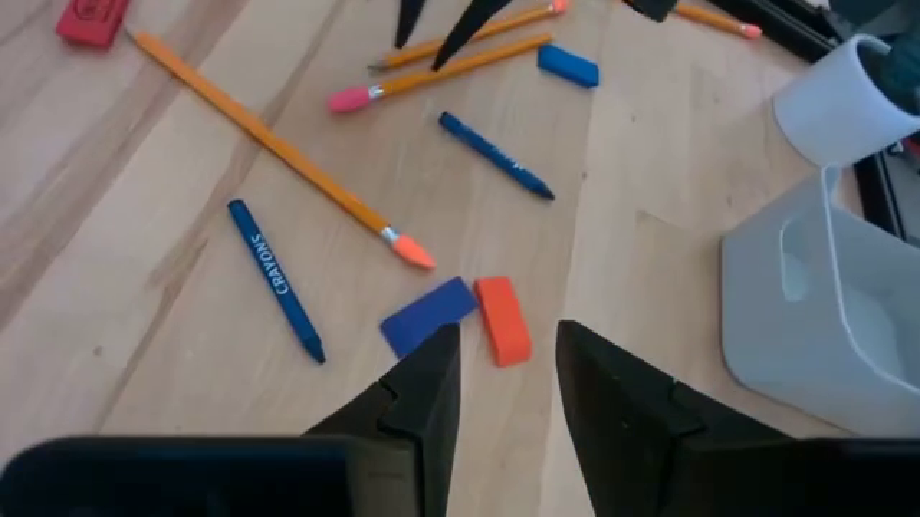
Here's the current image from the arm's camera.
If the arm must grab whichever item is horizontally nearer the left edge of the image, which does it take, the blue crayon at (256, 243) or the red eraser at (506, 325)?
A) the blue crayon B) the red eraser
A)
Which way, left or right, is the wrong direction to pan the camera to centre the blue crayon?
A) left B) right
B)
